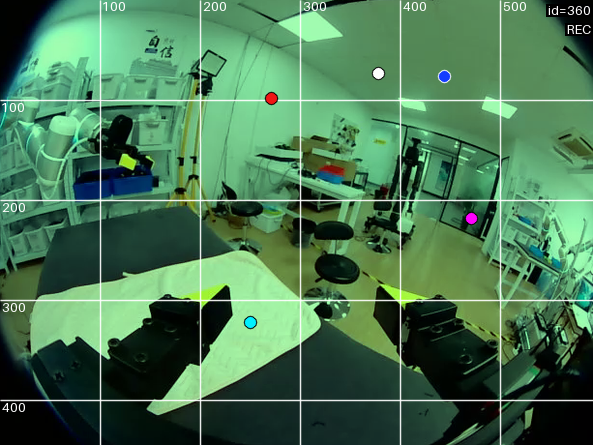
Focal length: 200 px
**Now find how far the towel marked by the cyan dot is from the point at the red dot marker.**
9 feet

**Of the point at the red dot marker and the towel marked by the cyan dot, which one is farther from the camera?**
The point at the red dot marker

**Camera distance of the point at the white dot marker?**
8 feet

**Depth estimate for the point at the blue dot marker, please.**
5 feet

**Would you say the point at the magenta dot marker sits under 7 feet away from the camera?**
No

